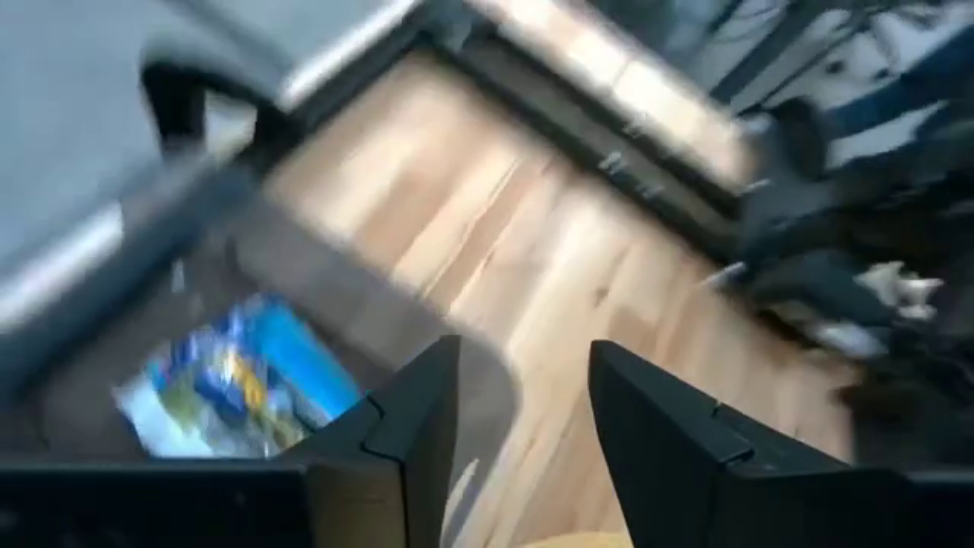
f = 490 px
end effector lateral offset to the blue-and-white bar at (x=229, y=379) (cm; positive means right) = -13.1
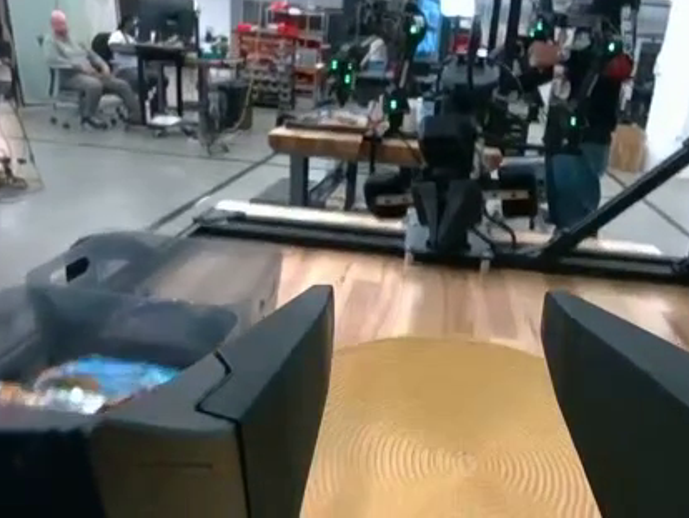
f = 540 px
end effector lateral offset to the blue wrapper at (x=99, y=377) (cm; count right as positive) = -22.9
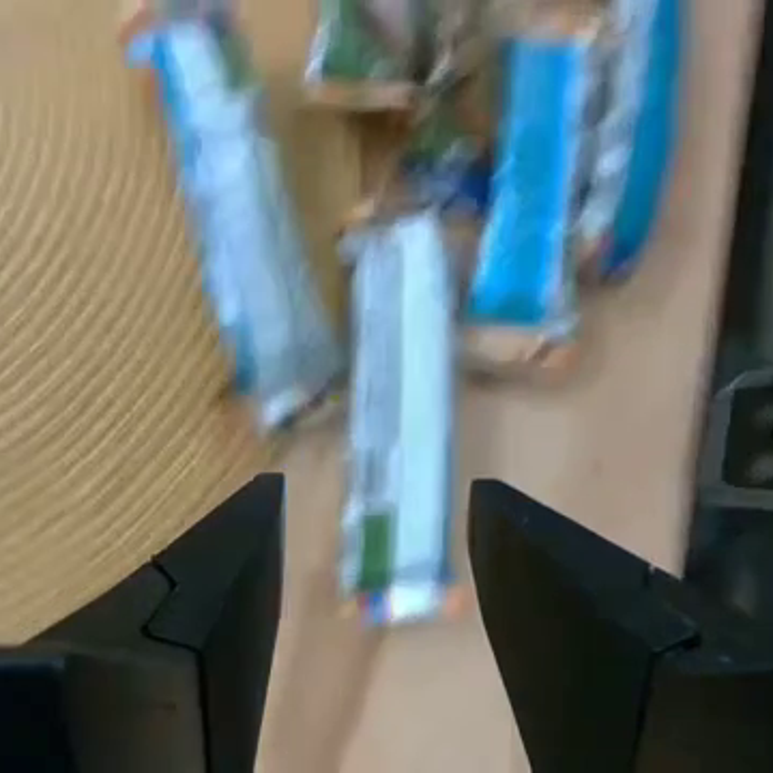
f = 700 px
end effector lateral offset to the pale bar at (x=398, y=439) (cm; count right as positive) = 1.2
